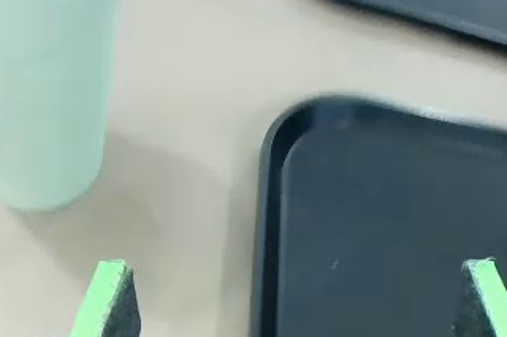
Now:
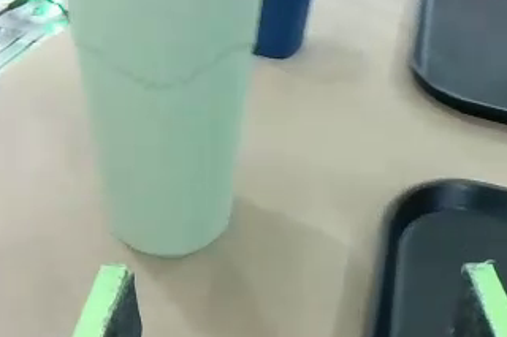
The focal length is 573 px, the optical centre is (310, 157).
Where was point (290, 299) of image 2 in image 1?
[175, 245]
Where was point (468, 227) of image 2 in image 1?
[349, 145]
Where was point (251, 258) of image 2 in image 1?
[129, 200]
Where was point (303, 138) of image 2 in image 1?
[172, 46]
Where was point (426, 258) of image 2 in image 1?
[309, 185]
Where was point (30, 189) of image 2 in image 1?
out of view
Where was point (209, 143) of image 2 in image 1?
[78, 103]
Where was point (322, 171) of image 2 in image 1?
[195, 86]
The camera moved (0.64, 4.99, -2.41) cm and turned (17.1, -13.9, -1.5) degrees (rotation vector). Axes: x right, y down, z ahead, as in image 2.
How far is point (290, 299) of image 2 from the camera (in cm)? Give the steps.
Same point in image 1: (175, 245)
Lens distortion: small
Corrected for the turn = (175, 245) rotated by (-17.1, 13.9, 1.5) degrees = (307, 427)
Disparity in y = 427 - 299 = 128 px
Pixels from centre = 427 - 157 = 270 px
Depth = (focal length * move down - pixels from centre * move ahead) / disparity = (573 * 4.99 - 270 * (-2.41)) / 128 = (2859.27 - (-650.7)) / 128 = 3509.97 / 128 = 27.4 cm
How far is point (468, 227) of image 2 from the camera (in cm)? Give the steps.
Same point in image 1: (349, 145)
Lens distortion: small
Corrected for the turn = (349, 145) rotated by (-17.1, 13.9, 1.5) degrees = (498, 328)
Disparity in y = 328 - 227 = 101 px
Pixels from centre = 328 - 157 = 171 px
Depth = (focal length * move down - pixels from centre * move ahead) / disparity = (573 * 4.99 - 171 * (-2.41)) / 101 = (2859.27 - (-412.11)) / 101 = 3271.38 / 101 = 32.4 cm
